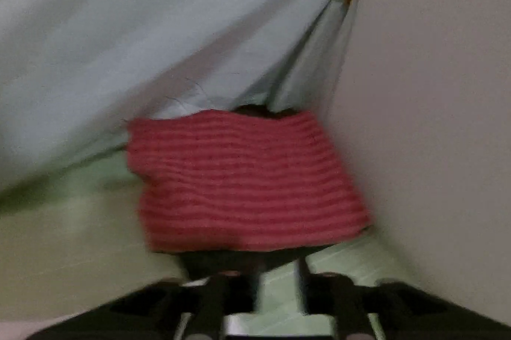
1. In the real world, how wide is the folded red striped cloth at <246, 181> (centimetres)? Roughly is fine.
about 25 cm
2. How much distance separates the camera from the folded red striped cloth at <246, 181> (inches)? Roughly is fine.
about 12 in
